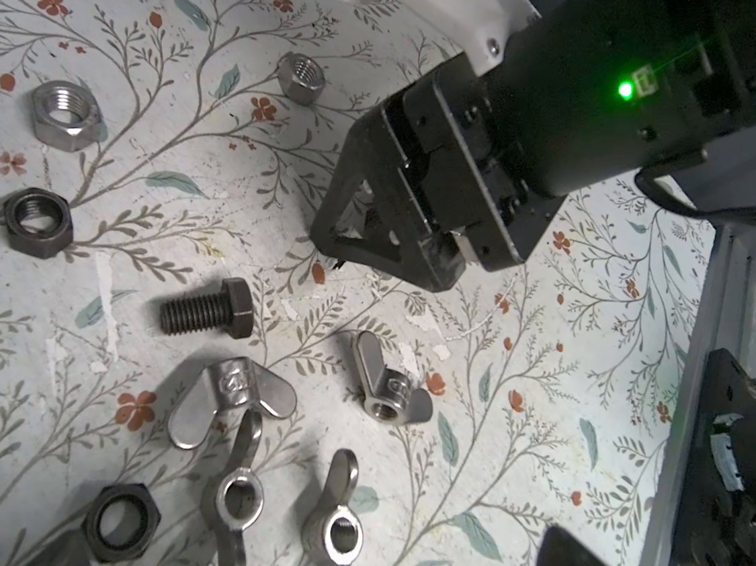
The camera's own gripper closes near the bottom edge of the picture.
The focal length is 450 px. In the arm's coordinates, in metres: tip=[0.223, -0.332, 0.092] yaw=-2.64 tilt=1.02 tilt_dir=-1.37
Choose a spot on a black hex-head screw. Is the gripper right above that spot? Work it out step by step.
Black hex-head screw: at (208, 315)
Going straight down, the gripper lands at: (224, 557)
Gap right in the picture: about -0.012 m
Gap up in the picture: about 0.077 m
Picture right, in the arm's axes = (cos(yaw), sin(yaw)) = (cos(-2.64), sin(-2.64)) = (-0.877, -0.481)
Picture up, in the arm's axes = (-sin(yaw), cos(yaw)) = (0.481, -0.877)
Move = gap right * picture right + gap up * picture up = -0.012 * (-0.877, -0.481) + 0.077 * (0.481, -0.877) = (0.048, -0.062) m
Goal = tip + move = (0.223, -0.332) + (0.048, -0.062) = (0.271, -0.394) m
Distance to move = sqrt(0.048^2 + (-0.062)^2) = 0.078 m
Lined up (within 0.02 m)? 0.078 >= 0.02, so no
